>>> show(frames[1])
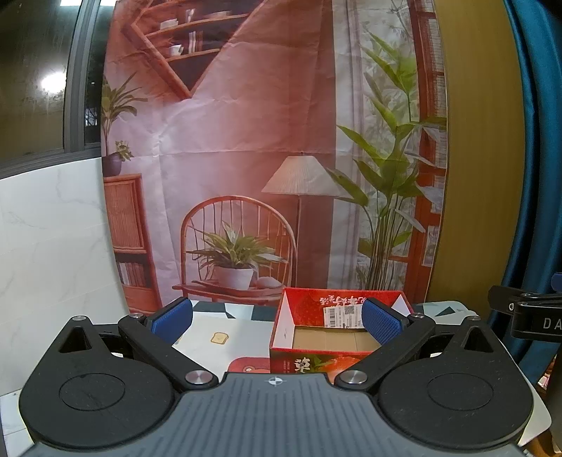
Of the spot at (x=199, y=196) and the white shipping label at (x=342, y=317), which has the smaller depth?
white shipping label at (x=342, y=317)
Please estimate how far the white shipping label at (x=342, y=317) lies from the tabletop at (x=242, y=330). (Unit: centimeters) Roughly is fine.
27
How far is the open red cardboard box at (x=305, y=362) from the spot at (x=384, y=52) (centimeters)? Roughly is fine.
88
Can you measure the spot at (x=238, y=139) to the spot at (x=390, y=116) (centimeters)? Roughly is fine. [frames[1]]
48
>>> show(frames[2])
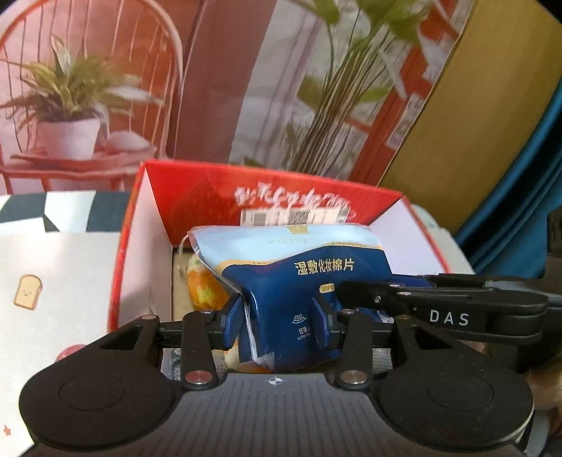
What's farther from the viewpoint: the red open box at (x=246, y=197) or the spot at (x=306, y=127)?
spot at (x=306, y=127)
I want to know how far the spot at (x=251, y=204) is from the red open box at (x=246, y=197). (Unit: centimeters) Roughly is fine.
1
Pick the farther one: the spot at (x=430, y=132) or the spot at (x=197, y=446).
spot at (x=430, y=132)
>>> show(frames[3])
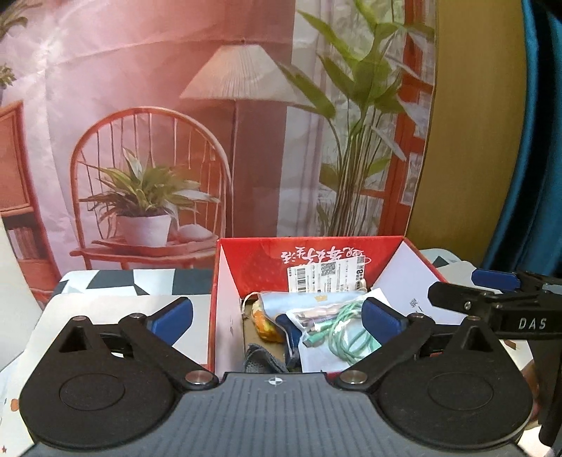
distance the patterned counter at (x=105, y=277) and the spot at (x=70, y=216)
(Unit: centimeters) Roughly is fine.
23
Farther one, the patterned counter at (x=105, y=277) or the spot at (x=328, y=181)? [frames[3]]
spot at (x=328, y=181)
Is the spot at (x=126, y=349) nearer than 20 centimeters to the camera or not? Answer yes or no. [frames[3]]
yes
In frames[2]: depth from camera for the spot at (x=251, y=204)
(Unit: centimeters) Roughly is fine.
27
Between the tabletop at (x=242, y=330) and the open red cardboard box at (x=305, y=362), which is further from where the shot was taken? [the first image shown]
tabletop
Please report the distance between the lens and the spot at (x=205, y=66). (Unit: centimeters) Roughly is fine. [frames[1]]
69
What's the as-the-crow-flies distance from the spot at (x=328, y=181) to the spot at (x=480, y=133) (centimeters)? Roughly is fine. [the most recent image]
46
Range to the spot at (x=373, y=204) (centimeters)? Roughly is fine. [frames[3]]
65
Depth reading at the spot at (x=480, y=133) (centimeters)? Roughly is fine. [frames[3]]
51
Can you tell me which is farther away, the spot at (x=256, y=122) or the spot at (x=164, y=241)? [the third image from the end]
spot at (x=164, y=241)
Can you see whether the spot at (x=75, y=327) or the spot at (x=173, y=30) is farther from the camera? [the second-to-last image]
spot at (x=173, y=30)
